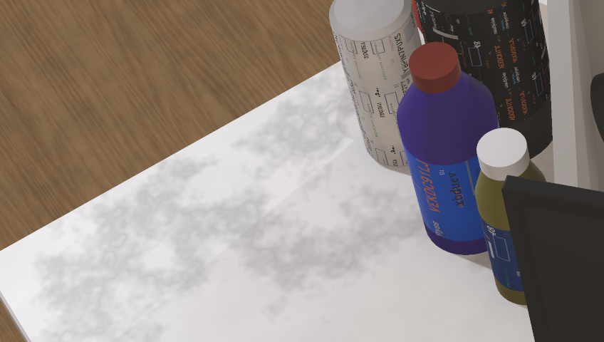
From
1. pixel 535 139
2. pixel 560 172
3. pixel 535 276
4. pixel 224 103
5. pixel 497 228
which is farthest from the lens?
pixel 224 103

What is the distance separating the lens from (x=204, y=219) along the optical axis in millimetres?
1580

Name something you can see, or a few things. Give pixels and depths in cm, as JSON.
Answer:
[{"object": "can", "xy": [377, 67], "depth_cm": 149.2}]

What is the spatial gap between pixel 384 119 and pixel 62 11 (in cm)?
137.0

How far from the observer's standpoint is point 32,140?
2.73m

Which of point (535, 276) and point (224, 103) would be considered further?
point (224, 103)

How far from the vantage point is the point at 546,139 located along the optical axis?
1554 mm

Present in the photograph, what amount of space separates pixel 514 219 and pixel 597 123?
1.588 ft

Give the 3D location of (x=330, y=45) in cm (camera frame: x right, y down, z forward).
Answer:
(3.3, -14.5, 272.4)

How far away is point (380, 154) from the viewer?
156.5 cm

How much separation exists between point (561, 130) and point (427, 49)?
0.389 ft

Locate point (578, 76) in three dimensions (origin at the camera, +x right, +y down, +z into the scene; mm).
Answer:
(167, -57, 1423)

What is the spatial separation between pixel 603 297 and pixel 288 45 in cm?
172.8

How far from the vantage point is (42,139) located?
272.3 centimetres

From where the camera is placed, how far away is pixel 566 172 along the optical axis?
4.344 feet

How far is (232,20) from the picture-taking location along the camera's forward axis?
2781 mm

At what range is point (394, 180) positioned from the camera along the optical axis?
1567 millimetres
